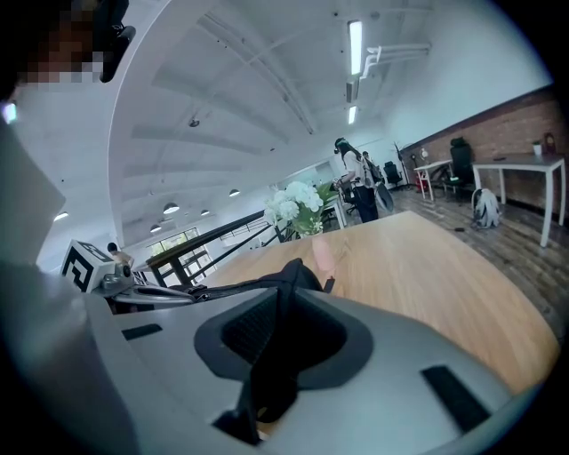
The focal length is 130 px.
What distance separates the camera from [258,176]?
18.999 ft

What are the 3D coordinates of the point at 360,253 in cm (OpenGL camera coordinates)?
(25.3, -10.1, -41.6)

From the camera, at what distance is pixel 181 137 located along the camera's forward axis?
2.514 m

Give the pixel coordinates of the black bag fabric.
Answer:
[300,271]

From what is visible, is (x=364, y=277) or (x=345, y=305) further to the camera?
(x=364, y=277)

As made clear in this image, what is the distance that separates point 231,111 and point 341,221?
3507 mm

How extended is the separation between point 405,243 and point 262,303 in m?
0.477

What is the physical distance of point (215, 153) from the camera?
12.738 feet

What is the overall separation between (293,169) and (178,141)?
431.5 cm

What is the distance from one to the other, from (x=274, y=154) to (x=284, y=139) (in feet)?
2.742

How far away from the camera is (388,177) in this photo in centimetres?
408.9

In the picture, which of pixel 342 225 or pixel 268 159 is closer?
pixel 342 225

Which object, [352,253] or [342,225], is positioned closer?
[352,253]

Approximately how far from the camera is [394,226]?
18.85 inches

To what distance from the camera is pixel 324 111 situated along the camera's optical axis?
140.18 inches

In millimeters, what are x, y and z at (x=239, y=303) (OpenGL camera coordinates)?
(-30, -51, -76)

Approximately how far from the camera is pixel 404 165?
3288 millimetres

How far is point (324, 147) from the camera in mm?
4959
